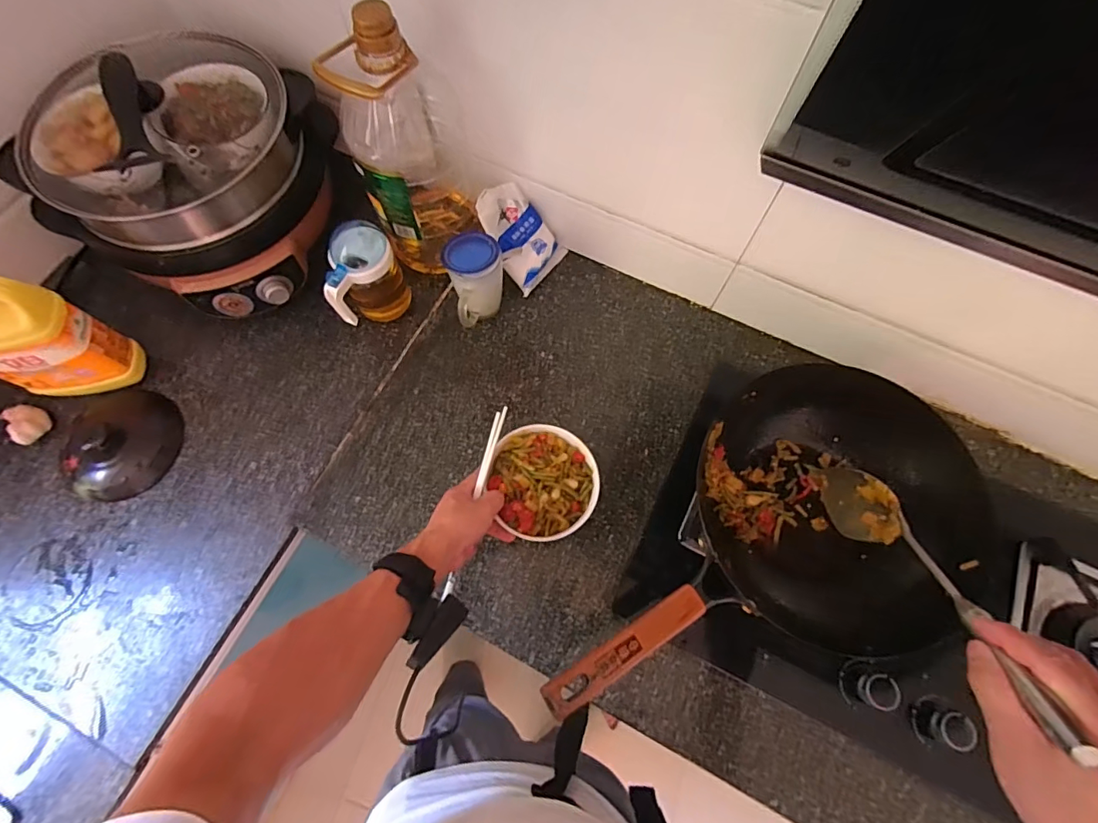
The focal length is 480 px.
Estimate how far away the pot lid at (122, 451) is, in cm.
67.5
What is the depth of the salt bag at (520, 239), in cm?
75.7
